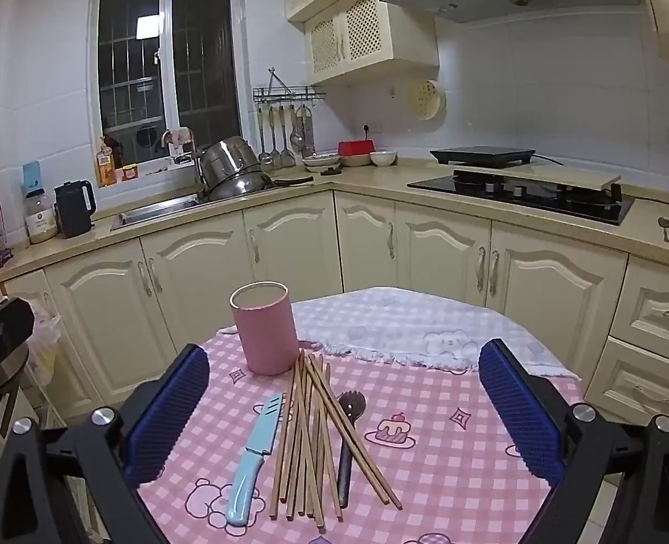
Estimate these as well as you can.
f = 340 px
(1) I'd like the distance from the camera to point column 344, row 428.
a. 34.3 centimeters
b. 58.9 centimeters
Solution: a.
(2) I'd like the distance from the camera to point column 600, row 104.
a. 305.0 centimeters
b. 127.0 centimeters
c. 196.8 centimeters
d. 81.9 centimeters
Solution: d.
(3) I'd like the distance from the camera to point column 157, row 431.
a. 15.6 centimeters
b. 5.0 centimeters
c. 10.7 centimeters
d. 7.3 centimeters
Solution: d.
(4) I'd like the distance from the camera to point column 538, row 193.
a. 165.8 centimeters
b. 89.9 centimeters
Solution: b.
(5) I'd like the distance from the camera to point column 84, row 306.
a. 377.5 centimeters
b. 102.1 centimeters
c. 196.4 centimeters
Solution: b.
